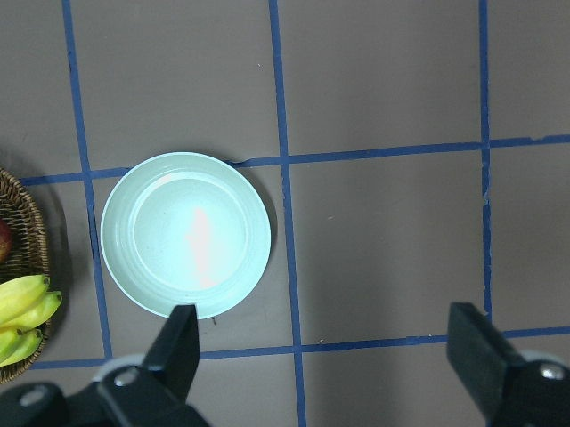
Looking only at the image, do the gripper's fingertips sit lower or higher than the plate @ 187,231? lower
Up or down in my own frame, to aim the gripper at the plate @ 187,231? down
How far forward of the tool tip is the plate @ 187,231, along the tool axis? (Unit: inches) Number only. 13.1
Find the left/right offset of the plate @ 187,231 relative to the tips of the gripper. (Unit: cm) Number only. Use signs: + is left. +14.5
